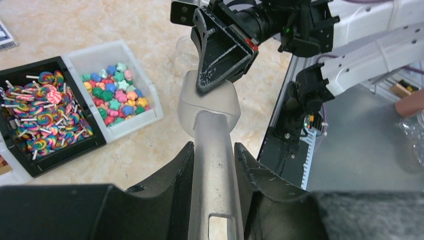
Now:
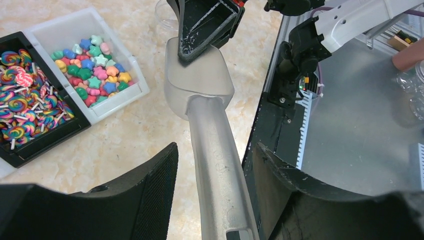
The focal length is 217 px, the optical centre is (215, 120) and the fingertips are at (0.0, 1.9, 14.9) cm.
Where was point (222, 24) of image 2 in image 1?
[237, 63]
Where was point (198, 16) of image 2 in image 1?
[217, 55]
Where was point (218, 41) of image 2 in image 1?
[232, 77]
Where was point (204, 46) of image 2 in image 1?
[220, 80]
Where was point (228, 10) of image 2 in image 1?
[244, 52]
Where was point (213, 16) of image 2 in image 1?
[230, 56]
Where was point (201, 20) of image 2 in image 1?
[219, 58]
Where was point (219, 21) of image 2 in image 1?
[234, 60]
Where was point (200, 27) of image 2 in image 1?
[218, 64]
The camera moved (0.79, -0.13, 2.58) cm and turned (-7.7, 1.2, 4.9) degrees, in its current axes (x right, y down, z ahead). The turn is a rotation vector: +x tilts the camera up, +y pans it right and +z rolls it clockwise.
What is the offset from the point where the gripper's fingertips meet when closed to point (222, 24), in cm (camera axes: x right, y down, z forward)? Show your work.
Same point in image 1: (237, 63)
Lens distortion: small
Corrected for the turn = (237, 63) rotated by (7.7, -1.2, -4.9) degrees = (227, 29)
Shift in x = 227 - 222 = 5 px, too small to triangulate
Depth ~ 23.3 cm
Right of the camera = (x - centre x) * depth / focal length = (222 - 215) * 23.3 / 217 = 0.8 cm
Down from the camera = (y - centre y) * depth / focal length = (24 - 120) * 23.3 / 217 = -10.3 cm
From the fingertips = (right, down, depth) - fingertips = (0.8, -10.3, 23.3) - (0.0, 1.9, 14.9) = (0.8, -12.2, 8.4) cm
Would the fingertips close on that exact spot? no
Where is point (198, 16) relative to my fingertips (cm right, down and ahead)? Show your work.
Same point in image 1: (217, 55)
Lens distortion: small
Corrected for the turn = (217, 55) rotated by (7.7, -1.2, -4.9) degrees = (205, 22)
Shift in x = 205 - 198 = 7 px, too small to triangulate
Depth ~ 23.9 cm
Right of the camera = (x - centre x) * depth / focal length = (198 - 215) * 23.9 / 217 = -1.9 cm
Down from the camera = (y - centre y) * depth / focal length = (16 - 120) * 23.9 / 217 = -11.5 cm
From the fingertips = (right, down, depth) - fingertips = (-1.9, -11.5, 23.9) - (0.0, 1.9, 14.9) = (-1.9, -13.4, 9.0) cm
Would the fingertips close on that exact spot? no
